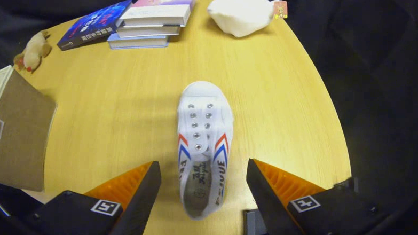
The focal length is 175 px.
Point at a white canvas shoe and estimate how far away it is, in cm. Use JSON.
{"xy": [204, 146], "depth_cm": 23.3}
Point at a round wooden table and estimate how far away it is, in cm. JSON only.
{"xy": [114, 99], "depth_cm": 33.4}
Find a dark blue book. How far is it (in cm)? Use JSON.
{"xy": [92, 24], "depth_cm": 41.2}
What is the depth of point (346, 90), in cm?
61.0
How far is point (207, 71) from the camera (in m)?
0.37
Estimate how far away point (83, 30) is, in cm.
40.6
